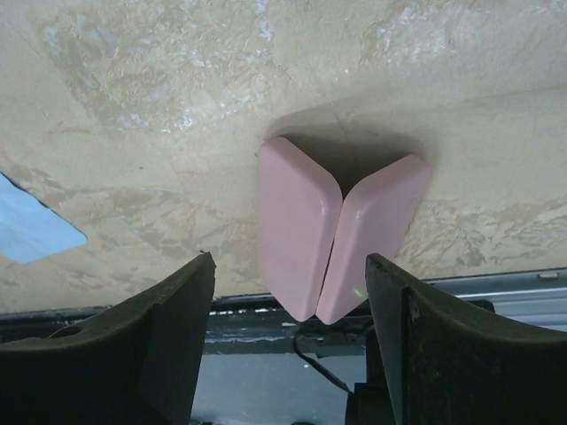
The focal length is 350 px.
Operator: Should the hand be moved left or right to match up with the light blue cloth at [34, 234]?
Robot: left
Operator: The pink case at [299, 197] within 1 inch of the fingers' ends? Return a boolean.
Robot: false
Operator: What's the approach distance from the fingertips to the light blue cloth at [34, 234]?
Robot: I'd say 5 inches.
